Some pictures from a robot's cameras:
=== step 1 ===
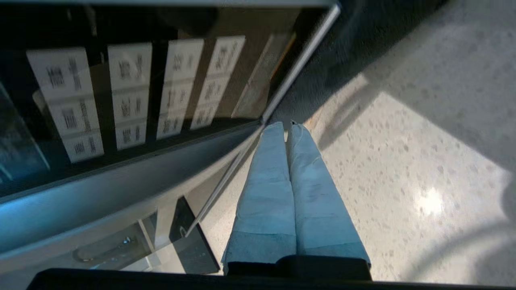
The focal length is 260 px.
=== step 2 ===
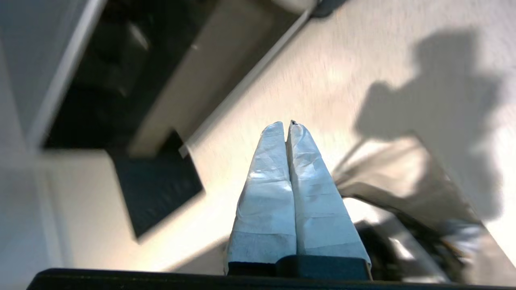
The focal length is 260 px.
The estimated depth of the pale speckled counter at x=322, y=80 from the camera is 40.0 cm.
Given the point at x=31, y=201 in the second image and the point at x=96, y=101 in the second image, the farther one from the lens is the point at x=31, y=201 in the second image.
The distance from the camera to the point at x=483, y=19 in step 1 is 10.4 cm.
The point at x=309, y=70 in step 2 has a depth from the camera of 41.3 cm.
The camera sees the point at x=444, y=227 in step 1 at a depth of 14.1 cm.
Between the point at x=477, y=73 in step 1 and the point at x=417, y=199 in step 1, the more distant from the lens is the point at x=417, y=199 in step 1.
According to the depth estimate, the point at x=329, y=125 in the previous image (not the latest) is 18.1 cm from the camera.
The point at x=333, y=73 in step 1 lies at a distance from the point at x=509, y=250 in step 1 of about 12.4 cm.
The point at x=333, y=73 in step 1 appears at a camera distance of 15.1 cm.
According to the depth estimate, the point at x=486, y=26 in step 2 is 28.6 cm from the camera.
